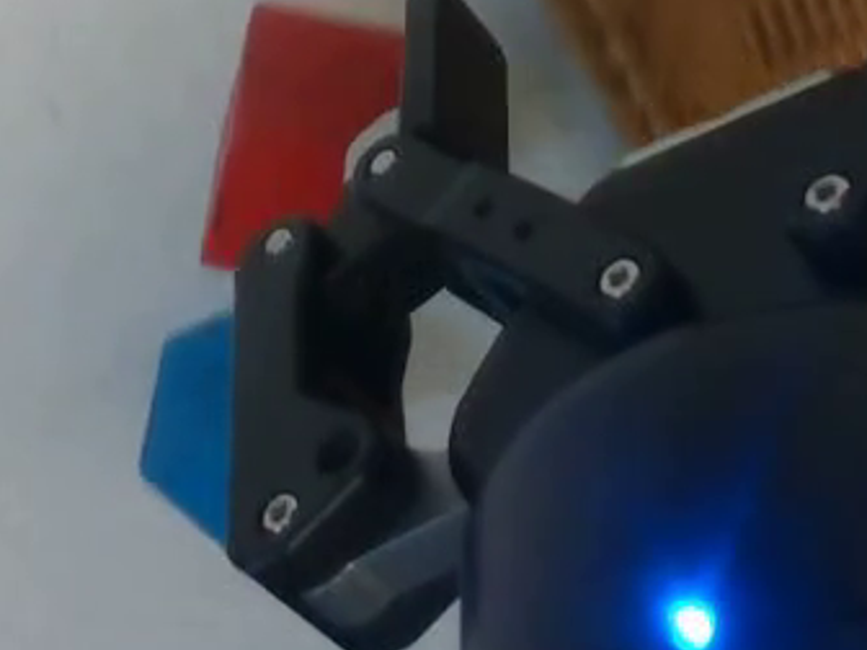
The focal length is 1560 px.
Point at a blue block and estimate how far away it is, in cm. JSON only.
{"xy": [187, 439], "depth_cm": 43.8}
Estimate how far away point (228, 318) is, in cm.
46.8
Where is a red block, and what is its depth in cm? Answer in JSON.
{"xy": [318, 78], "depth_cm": 37.6}
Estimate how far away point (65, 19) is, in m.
0.395
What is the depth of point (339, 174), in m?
0.361
